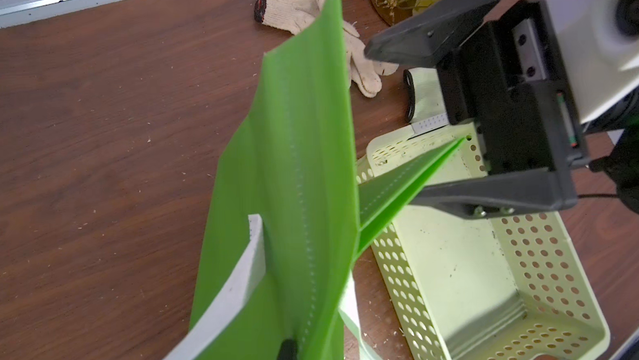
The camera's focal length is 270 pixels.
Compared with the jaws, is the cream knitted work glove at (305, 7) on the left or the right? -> That's right.
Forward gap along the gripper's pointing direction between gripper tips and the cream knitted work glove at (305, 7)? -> 38.9 centimetres in the pointing direction.
